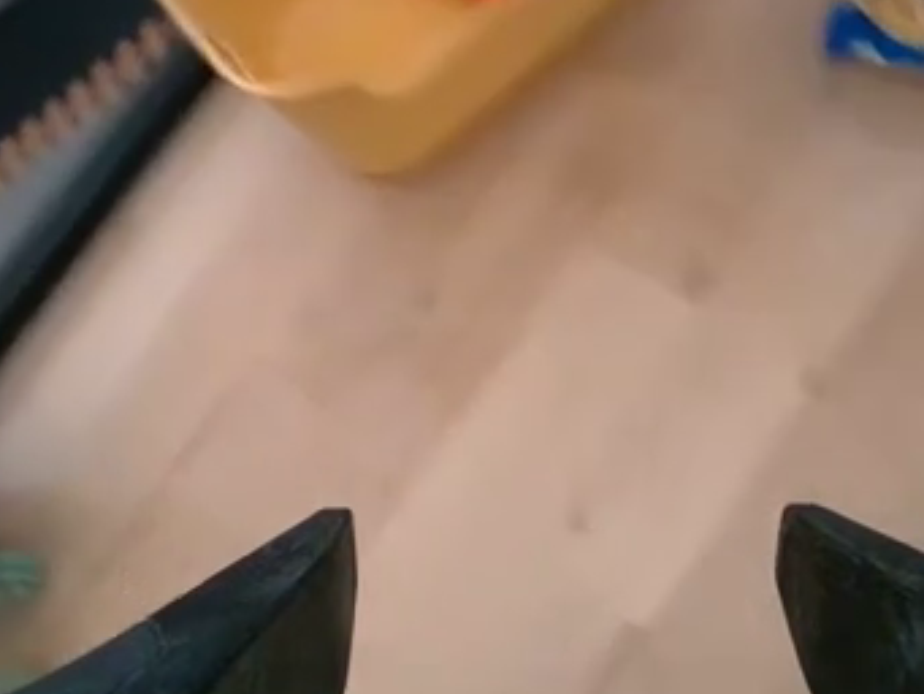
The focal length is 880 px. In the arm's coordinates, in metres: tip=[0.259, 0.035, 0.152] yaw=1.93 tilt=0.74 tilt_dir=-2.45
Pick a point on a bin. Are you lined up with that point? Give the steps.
Bin: pixel (380, 50)
Spot straight below the gripper: (690, 647)
Error right in the image ≈ -0.109 m
Error up in the image ≈ 0.245 m
Image right, in the arm's axes = (cos(yaw), sin(yaw)) = (cos(1.93), sin(1.93)) = (-0.352, 0.936)
Image up, in the arm's axes = (-sin(yaw), cos(yaw)) = (-0.936, -0.352)
Move = error right · image right + error up · image up = -0.109 · (-0.352, 0.936) + 0.245 · (-0.936, -0.352) = (-0.191, -0.188) m
Target = tip + move = (0.259, 0.035) + (-0.191, -0.188) = (0.068, -0.153) m
Distance to move = √((-0.191)² + (-0.188)²) = 0.268 m
Lined up (within 0.02 m)? 0.268 ≥ 0.02, so no
